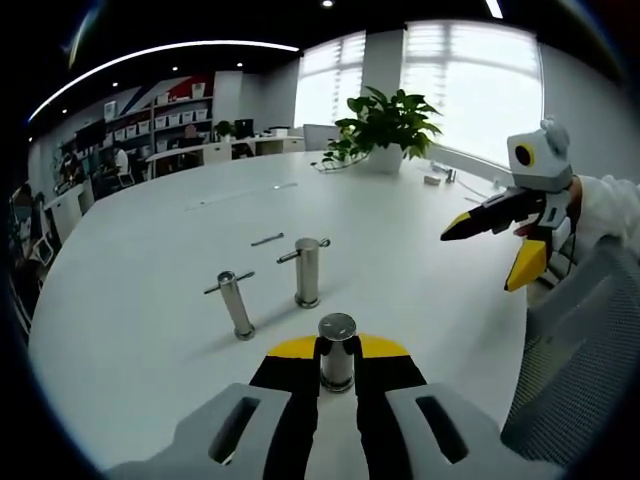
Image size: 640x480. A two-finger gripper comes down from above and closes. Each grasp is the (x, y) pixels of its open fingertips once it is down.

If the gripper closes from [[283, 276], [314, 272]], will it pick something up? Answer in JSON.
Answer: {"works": false, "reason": "too_narrow"}

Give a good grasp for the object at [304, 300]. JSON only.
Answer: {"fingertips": [[269, 278], [327, 271]]}

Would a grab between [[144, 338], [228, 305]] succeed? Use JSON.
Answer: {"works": false, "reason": "finger_hits_object"}

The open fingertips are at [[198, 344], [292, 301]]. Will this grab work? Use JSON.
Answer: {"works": false, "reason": "slips"}

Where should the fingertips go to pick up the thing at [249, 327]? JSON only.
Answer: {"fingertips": [[204, 298], [270, 312]]}

